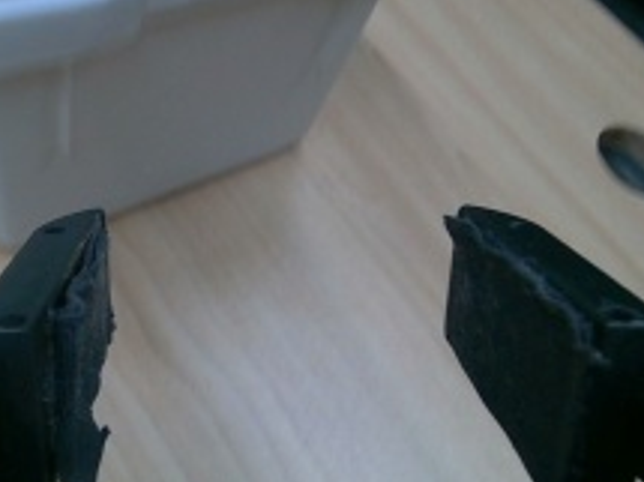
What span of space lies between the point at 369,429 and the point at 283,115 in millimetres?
135

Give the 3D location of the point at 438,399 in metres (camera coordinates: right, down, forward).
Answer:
(0.047, 0.065, 0.281)

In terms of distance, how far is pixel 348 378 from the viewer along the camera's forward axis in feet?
0.890

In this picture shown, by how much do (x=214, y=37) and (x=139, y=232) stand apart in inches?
3.95

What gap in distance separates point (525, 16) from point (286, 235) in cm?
23.8

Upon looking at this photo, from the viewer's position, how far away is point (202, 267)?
0.272 meters

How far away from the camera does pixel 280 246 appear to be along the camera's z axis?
0.950ft

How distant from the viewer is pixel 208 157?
27.7 centimetres

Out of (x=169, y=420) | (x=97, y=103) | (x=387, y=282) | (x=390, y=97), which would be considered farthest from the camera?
(x=390, y=97)

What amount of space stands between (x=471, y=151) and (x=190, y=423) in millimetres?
204

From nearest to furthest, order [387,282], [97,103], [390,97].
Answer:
[97,103], [387,282], [390,97]

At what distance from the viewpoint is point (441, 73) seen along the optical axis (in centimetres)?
37.4

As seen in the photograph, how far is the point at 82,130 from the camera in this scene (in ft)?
0.675

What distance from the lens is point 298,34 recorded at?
23.4 centimetres

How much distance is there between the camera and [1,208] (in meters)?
0.217

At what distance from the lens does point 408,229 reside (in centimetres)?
31.6

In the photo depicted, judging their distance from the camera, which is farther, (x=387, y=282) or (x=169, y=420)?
(x=387, y=282)

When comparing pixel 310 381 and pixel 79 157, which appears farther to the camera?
pixel 310 381

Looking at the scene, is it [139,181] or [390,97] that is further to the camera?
[390,97]

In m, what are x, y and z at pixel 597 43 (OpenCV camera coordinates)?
(0.171, -0.125, 0.433)

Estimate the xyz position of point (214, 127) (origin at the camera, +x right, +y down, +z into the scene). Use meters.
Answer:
(-0.043, -0.046, 0.257)

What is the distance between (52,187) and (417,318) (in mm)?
164
